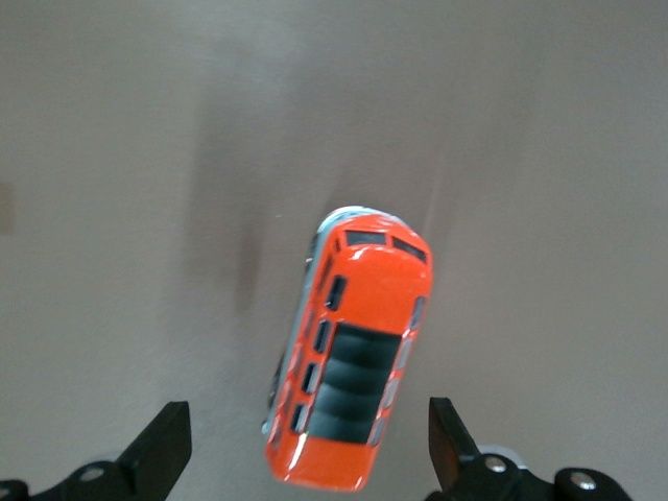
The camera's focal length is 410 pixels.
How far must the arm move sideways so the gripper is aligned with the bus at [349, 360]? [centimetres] 1.5 centimetres to the right
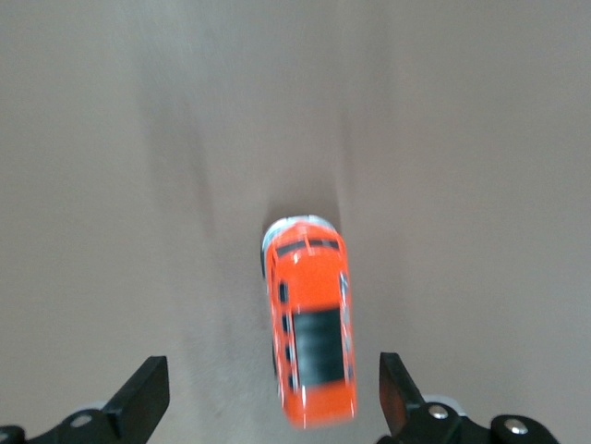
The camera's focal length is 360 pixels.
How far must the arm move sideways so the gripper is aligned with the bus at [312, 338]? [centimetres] 1.8 centimetres to the right
